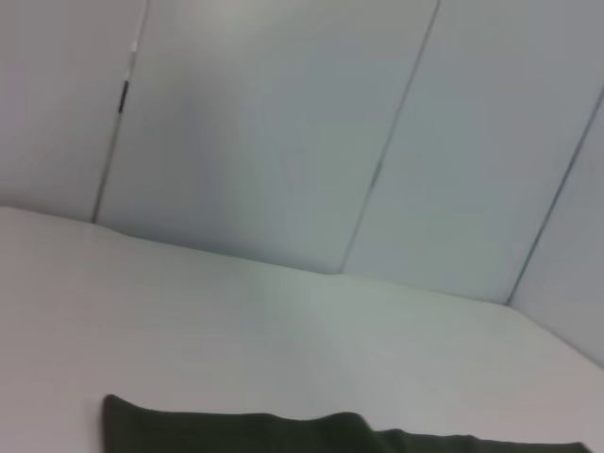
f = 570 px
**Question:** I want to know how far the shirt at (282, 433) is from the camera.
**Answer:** In this image, the depth of the shirt at (282, 433) is roughly 469 millimetres.

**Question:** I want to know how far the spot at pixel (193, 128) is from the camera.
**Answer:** In this image, the depth of the spot at pixel (193, 128) is roughly 768 millimetres.

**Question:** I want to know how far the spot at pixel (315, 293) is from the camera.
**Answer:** In this image, the depth of the spot at pixel (315, 293) is roughly 813 millimetres.

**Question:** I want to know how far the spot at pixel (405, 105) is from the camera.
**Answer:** In this image, the depth of the spot at pixel (405, 105) is roughly 878 millimetres.

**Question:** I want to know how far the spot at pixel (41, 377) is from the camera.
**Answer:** In this image, the depth of the spot at pixel (41, 377) is roughly 442 millimetres.

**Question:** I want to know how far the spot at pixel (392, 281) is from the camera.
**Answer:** In this image, the depth of the spot at pixel (392, 281) is roughly 983 millimetres.

